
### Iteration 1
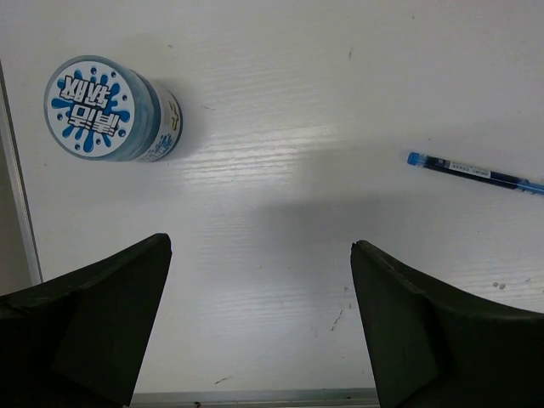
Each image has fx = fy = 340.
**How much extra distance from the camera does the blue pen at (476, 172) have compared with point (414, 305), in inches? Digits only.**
6.2

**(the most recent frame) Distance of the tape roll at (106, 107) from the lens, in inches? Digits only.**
8.0


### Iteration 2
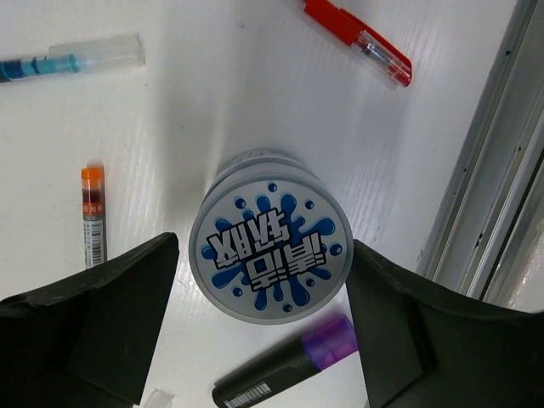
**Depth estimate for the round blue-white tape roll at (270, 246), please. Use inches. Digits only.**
4.9

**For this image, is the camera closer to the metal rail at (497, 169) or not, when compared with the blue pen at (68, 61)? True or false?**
false


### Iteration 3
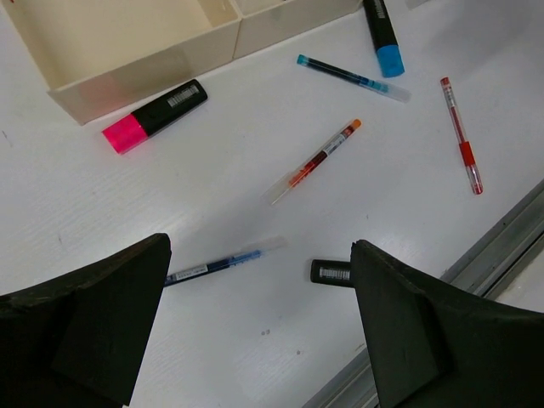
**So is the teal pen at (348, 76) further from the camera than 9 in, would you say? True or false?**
true

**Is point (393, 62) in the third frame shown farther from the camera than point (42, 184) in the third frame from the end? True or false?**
true

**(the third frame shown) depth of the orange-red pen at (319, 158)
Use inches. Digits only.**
14.1


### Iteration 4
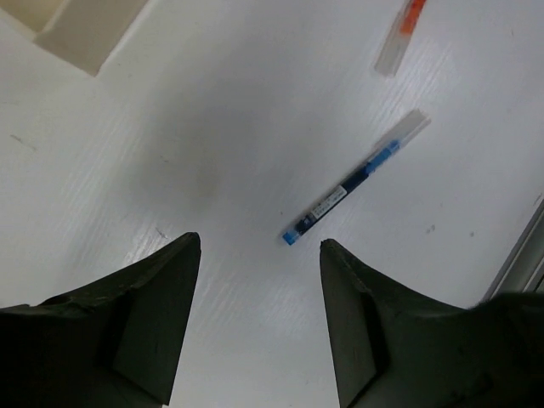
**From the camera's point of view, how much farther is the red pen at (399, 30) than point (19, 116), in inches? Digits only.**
1.3

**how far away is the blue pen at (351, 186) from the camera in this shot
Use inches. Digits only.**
9.7

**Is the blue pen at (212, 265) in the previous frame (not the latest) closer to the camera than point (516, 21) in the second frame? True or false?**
false

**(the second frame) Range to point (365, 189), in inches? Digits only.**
7.7

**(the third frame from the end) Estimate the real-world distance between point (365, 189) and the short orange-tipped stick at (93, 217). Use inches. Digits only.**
6.1

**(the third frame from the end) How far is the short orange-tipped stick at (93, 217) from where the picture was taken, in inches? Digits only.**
7.2

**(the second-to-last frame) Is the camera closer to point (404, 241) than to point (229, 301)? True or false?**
false

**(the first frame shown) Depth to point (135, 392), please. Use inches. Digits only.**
12.1

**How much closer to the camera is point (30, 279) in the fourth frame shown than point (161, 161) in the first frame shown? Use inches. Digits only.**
2.0

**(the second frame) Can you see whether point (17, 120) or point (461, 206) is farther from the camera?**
point (461, 206)

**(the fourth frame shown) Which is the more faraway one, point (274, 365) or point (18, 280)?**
point (274, 365)

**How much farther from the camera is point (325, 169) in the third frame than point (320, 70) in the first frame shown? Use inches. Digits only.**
4.5

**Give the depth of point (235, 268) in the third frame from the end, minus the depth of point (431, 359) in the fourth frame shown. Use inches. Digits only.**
2.9

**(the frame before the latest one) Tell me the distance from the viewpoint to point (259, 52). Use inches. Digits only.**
14.3

